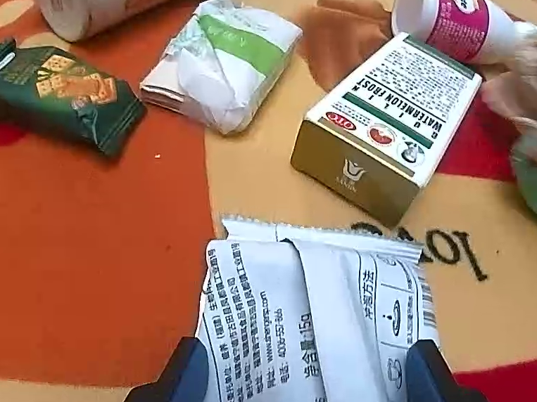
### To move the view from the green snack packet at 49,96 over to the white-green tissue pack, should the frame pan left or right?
right

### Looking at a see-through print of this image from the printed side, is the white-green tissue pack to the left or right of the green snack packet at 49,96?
right

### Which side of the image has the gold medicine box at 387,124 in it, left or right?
right

